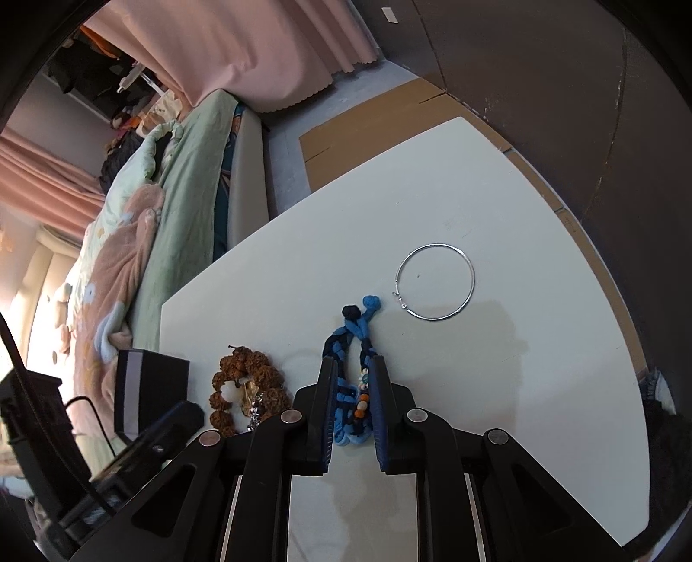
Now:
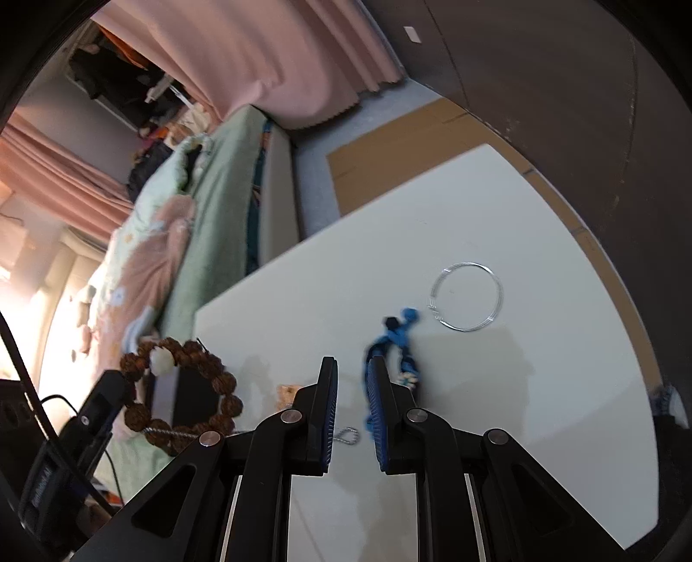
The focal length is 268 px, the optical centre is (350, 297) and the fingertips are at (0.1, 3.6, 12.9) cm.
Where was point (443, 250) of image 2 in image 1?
[409, 230]
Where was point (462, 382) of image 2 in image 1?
[429, 371]
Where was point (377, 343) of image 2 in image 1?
[337, 335]
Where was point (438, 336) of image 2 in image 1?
[402, 325]
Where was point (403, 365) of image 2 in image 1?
[364, 358]
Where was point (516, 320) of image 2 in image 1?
[492, 301]
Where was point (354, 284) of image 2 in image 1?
[315, 270]
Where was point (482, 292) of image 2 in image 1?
[452, 274]
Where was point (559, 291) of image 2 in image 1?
[540, 273]
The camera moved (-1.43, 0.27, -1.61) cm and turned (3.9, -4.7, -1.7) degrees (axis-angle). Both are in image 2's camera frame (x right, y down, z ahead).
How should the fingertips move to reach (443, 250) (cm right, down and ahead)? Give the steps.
Match in image 1: (409, 230)
Lens distortion: too large to triangulate
Depth ≈ 19.7 cm
Right of the camera ≈ 7.2 cm
Down from the camera ≈ -3.7 cm
Offset = (right, down, depth) − fingertips = (7.2, -3.7, 19.7) − (0.1, 3.6, 12.9) = (7.1, -7.3, 6.8) cm
If I closed now, would that point be between the fingertips? no
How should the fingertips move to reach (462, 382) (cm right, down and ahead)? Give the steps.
Match in image 1: (429, 371)
Lens distortion: too large to triangulate
Depth ≈ 15.4 cm
Right of the camera ≈ 7.2 cm
Down from the camera ≈ 5.4 cm
Offset = (right, down, depth) − fingertips = (7.2, 5.4, 15.4) − (0.1, 3.6, 12.9) = (7.1, 1.8, 2.5) cm
If I closed now, would that point be between the fingertips? no
